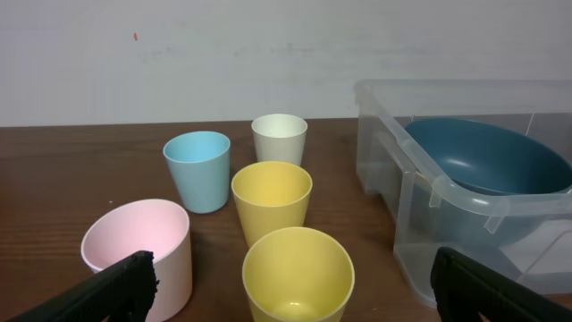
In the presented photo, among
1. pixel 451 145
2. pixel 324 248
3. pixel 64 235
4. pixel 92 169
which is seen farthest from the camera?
pixel 92 169

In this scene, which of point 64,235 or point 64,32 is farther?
point 64,32

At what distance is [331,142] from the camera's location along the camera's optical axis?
52.9 centimetres

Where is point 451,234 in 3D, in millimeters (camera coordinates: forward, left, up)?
(212, -121, -54)

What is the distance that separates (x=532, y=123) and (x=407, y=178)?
1.097 feet

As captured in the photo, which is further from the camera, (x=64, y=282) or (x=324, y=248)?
(x=64, y=282)

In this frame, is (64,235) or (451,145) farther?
(451,145)

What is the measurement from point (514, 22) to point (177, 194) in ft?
2.206

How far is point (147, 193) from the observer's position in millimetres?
391

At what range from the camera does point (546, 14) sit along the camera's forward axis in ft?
1.778

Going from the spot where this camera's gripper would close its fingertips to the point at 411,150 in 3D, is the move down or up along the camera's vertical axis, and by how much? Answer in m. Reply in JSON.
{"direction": "up", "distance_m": 0.042}

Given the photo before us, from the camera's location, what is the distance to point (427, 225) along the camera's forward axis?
0.769ft

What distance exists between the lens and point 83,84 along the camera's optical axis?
534mm

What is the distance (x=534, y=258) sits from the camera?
22.3 centimetres

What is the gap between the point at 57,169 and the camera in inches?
17.26

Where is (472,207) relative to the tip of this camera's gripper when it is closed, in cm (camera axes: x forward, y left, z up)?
(8.5, -11.6, 0.5)

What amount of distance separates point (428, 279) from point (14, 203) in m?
0.486

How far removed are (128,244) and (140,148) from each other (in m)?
0.288

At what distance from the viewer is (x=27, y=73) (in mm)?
517

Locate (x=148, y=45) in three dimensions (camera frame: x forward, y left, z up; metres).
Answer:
(0.509, 0.246, 0.205)

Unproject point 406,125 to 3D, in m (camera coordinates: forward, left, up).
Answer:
(0.378, -0.154, 0.047)

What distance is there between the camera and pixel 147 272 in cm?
9.1

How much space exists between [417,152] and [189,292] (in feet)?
0.753

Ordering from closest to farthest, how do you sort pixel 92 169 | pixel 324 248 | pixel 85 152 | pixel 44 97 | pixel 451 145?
pixel 324 248
pixel 451 145
pixel 92 169
pixel 85 152
pixel 44 97

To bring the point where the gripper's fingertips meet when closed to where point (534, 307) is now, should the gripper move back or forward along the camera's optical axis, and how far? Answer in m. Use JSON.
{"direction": "back", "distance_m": 0.040}

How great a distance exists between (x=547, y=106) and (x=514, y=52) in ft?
0.711

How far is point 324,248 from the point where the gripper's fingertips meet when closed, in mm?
134
